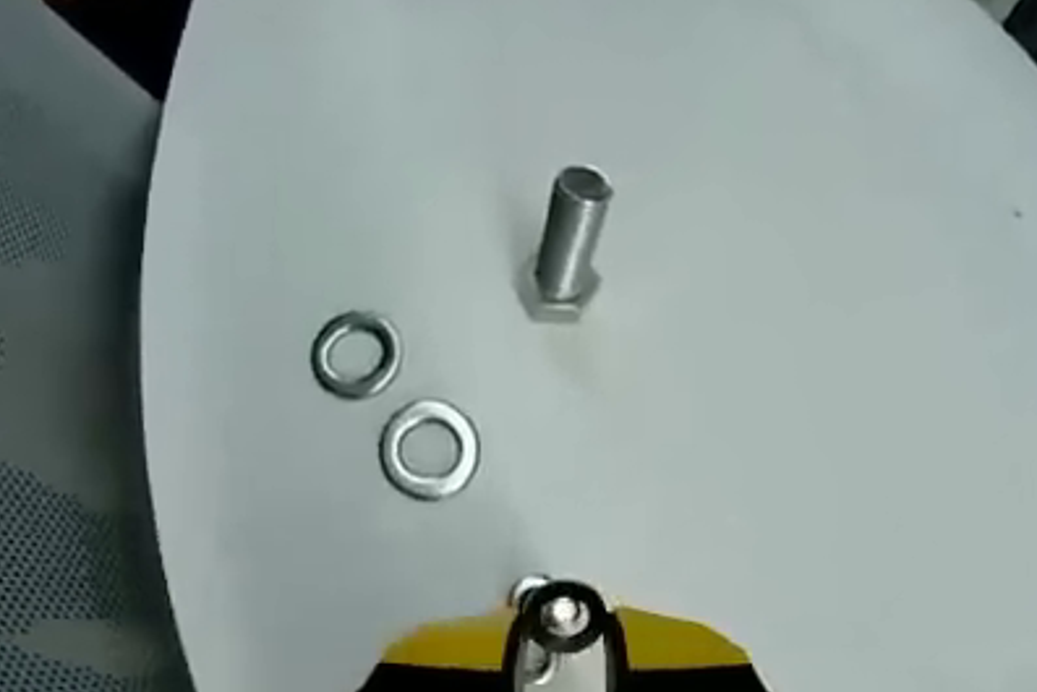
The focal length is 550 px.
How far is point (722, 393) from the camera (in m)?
0.221
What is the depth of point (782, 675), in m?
0.178
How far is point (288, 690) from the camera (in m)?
0.155
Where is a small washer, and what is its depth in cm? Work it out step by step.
Location: (424, 411)
Endpoints: (429, 400), (429, 500)
Size in the image = 500 - 400 = 100 px
Actual size: about 3.7 cm
Depth = focal length * actual size / size in the image = 550 * 3.7 / 100 = 20.4 cm
